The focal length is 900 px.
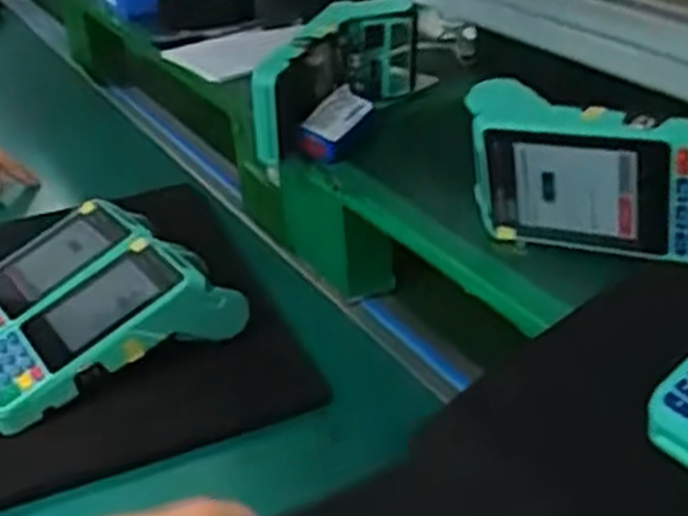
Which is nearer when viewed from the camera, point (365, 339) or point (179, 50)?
point (365, 339)

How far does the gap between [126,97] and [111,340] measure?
503 millimetres

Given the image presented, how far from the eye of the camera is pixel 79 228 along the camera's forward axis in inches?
25.41

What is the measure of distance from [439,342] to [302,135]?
18.1cm

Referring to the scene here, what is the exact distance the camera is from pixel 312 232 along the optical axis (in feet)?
2.145

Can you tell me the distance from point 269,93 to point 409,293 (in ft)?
0.572

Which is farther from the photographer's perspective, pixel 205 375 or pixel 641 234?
pixel 205 375

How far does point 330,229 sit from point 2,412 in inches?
9.42

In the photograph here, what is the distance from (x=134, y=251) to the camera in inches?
24.01

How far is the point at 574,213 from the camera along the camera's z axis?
1.569ft

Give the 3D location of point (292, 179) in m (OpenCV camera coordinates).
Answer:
(-0.037, -0.057, 0.650)

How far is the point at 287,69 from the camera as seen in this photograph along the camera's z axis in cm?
57.5

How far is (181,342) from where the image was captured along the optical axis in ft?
1.908

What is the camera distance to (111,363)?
561mm

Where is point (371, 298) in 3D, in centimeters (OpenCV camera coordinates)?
(2.0, 2.9, 65.1)

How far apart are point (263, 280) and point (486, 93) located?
0.758ft

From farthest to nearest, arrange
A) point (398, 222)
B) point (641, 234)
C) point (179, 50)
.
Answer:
1. point (179, 50)
2. point (398, 222)
3. point (641, 234)

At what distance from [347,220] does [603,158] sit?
20.1cm

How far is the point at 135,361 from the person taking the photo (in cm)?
56.8

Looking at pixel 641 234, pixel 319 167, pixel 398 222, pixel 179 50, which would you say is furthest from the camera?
pixel 179 50

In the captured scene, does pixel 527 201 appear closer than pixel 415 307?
Yes

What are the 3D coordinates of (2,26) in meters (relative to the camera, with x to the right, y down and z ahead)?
(-0.465, -0.316, 1.235)

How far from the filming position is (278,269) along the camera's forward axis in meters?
0.662
